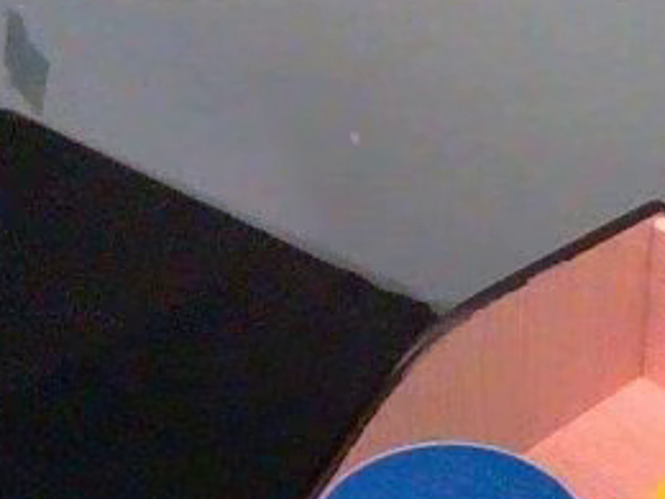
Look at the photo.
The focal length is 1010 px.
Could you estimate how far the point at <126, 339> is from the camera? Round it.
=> 0.49 metres
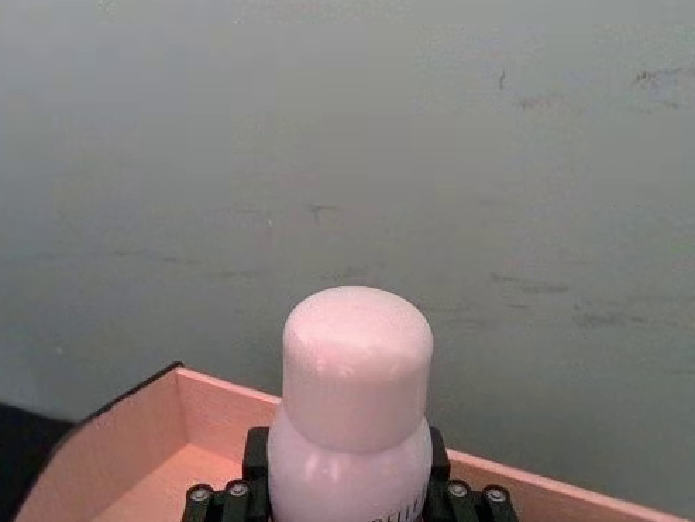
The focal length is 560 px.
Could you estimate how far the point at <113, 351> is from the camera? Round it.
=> 0.46 metres
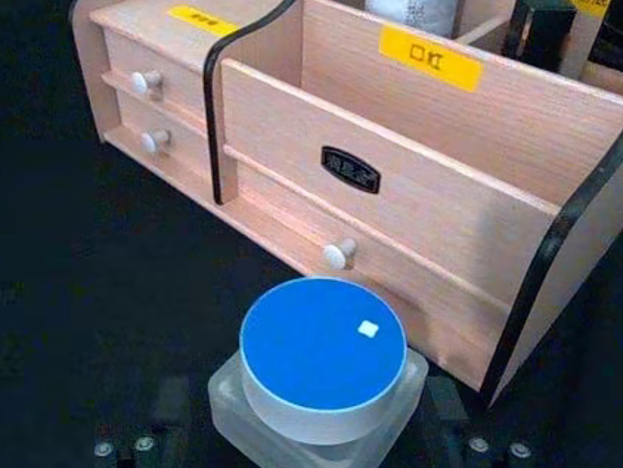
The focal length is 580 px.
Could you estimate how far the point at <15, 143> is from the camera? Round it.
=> 0.36 metres
